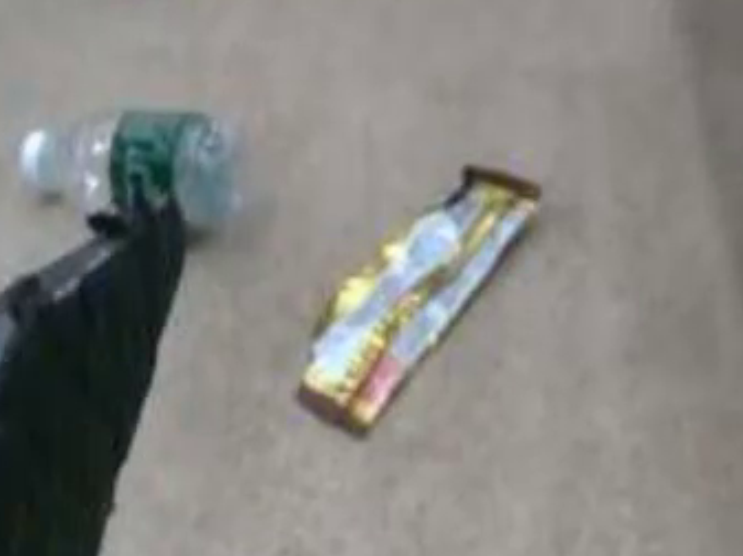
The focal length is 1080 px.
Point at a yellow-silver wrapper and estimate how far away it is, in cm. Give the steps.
Position in the image: (404, 301)
Edge pixels: (314, 409), (501, 172)
Size in pixels = √((501 − 314)² + (409 − 172)²) = 302 px
Real size ≈ 20.3 cm
Distance = focal length × real size ÷ size in pixels = 1080 × 20.3 ÷ 302 = 72.6 cm
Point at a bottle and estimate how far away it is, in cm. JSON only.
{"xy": [133, 157], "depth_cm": 70.7}
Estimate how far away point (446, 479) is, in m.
0.59
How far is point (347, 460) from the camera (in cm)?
60.3
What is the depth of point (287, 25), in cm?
95.8
